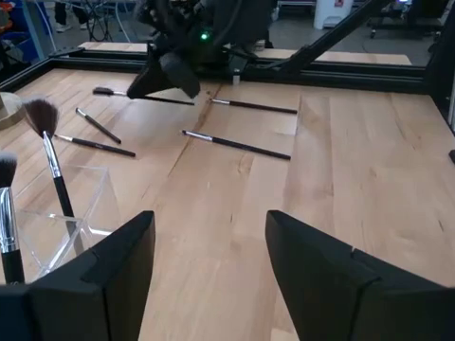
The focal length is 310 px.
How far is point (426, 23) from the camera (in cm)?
300.3
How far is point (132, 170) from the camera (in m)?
0.381
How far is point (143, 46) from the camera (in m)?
0.739
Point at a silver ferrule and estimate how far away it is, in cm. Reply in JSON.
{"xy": [3, 203], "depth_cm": 21.5}
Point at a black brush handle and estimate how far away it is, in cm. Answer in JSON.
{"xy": [10, 257], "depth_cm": 21.5}
